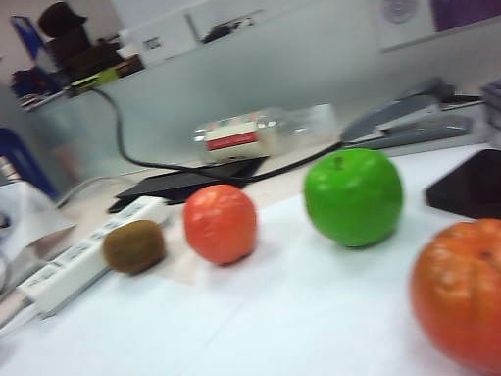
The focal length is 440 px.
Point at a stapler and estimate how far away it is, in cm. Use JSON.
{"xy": [414, 118], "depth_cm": 47.4}
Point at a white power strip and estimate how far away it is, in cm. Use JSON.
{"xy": [67, 275], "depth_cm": 50.7}
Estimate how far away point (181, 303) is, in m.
0.418
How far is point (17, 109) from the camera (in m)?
0.867
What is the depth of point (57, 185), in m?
0.931
